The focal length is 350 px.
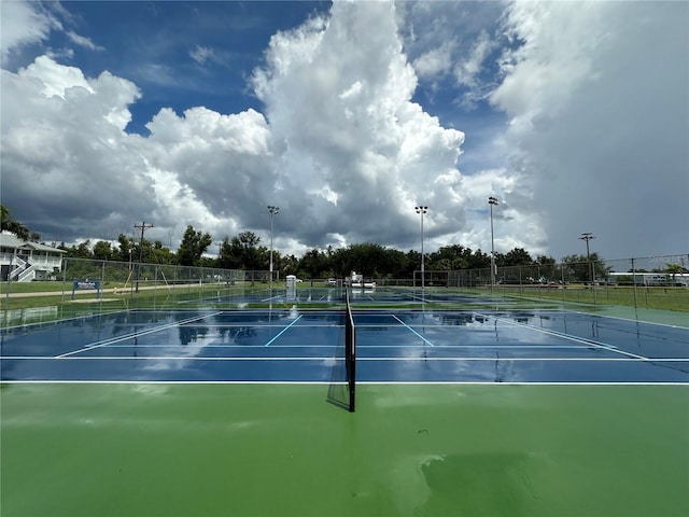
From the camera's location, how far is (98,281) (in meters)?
24.0

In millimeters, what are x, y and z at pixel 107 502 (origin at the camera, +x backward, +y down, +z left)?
(-3045, 2127, 2070)

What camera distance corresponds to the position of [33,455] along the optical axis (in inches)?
151

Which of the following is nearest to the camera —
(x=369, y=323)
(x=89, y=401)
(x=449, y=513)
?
(x=449, y=513)

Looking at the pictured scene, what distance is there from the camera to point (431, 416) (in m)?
4.86

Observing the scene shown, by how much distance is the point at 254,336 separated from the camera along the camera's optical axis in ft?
38.6

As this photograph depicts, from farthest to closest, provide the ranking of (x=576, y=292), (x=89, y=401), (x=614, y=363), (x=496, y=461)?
(x=576, y=292), (x=614, y=363), (x=89, y=401), (x=496, y=461)

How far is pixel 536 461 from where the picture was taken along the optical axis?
368cm

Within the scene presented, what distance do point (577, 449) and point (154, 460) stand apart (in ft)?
15.2

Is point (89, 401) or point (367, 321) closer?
point (89, 401)

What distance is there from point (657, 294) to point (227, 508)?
28804 millimetres

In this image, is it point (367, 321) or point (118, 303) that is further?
point (118, 303)

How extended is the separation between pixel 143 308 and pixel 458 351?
760 inches

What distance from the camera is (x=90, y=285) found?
24.2m

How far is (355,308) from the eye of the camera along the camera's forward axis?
2219 cm

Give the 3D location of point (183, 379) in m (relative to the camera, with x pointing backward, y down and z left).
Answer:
(-6.66, 2.31, 3.07)

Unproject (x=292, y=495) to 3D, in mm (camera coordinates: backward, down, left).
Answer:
(-3107, 2113, 465)

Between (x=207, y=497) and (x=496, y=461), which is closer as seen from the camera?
(x=207, y=497)

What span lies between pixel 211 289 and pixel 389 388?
34.7 m

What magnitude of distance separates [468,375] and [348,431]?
11.5 ft

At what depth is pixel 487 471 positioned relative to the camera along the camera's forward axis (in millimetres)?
3488

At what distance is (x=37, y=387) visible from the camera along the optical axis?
6.16m

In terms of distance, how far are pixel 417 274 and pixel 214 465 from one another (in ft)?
233
